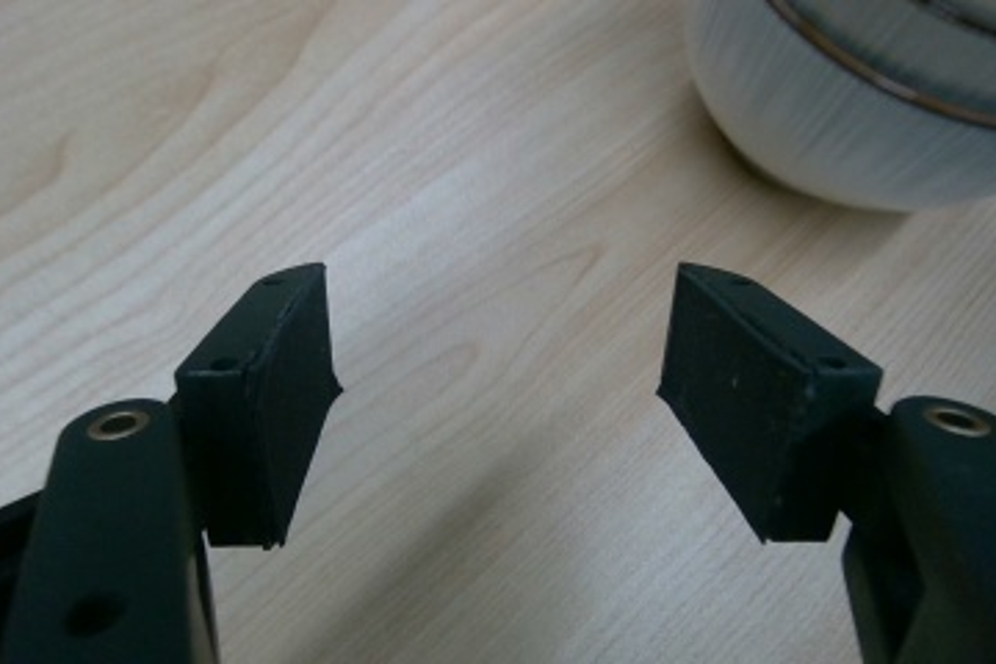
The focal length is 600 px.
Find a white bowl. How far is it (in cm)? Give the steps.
Position in the image: (878, 145)
Edges: (688, 47), (992, 193)
Size in pixels = sqrt((992 - 688)^2 + (193 - 47)^2) = 337 px
Real size ≈ 8.1 cm
Distance = focal length * real size / size in pixels = 600 * 8.1 / 337 = 14.4 cm
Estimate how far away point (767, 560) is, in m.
0.148
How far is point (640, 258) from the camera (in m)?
0.178
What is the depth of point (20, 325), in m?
0.158
